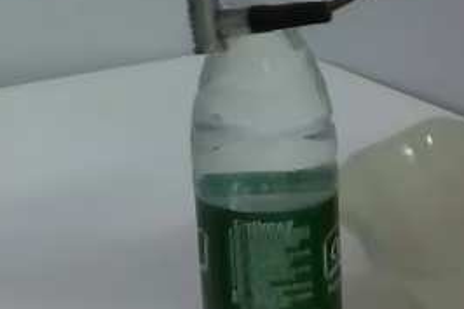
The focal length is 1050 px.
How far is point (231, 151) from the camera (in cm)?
42.0
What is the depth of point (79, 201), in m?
0.652
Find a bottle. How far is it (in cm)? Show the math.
Pixel: (262, 128)
Edges: (197, 215), (337, 211)
Apparent size = √((337 − 197)² + (215 − 211)²) = 140 px
True size ≈ 5.6 cm
Depth = focal length × true size / apparent size = 1050 × 5.6 / 140 = 42.0 cm
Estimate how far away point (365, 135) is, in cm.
73.3
